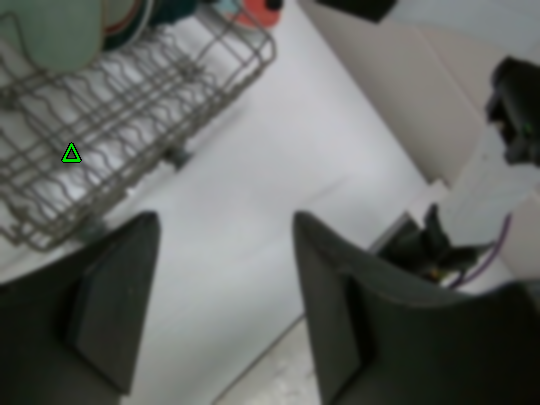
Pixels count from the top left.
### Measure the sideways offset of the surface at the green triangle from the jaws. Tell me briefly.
Roughly 164 millimeters to the left.

